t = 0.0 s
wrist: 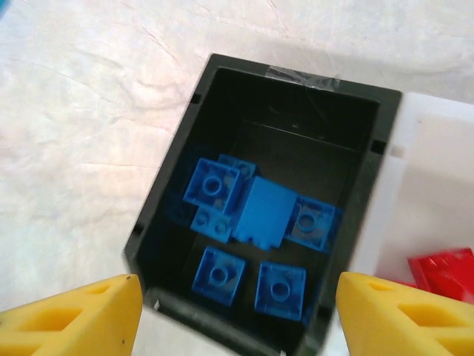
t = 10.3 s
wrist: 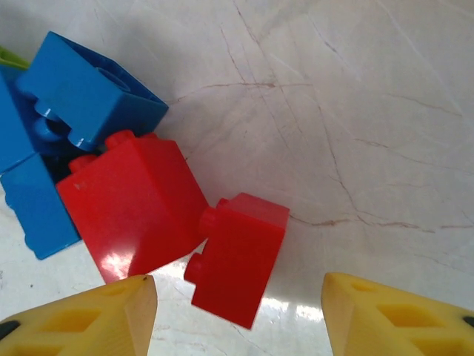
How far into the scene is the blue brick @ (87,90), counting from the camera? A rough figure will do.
86 millimetres
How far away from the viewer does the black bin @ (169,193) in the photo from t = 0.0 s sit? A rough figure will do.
185 millimetres
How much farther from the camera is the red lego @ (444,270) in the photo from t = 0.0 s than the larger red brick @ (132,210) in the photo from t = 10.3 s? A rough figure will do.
68 millimetres
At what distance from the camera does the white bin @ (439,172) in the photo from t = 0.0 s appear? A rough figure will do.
205 millimetres
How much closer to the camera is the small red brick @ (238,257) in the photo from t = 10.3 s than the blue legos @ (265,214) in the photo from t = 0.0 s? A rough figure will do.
110 millimetres
